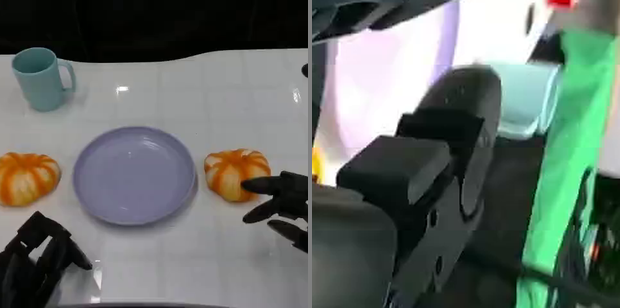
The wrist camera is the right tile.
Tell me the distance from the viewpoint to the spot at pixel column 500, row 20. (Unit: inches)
It's about 25.5 in away.
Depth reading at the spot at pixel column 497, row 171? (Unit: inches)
About 37.8 in from the camera.
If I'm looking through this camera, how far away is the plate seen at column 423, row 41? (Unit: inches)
Depth: 17.1 in.
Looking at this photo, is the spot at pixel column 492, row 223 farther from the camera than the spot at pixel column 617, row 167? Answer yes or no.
No.
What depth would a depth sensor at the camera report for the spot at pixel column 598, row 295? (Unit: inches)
I'd say 31.9 in.
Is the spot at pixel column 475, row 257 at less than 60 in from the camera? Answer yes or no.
Yes.
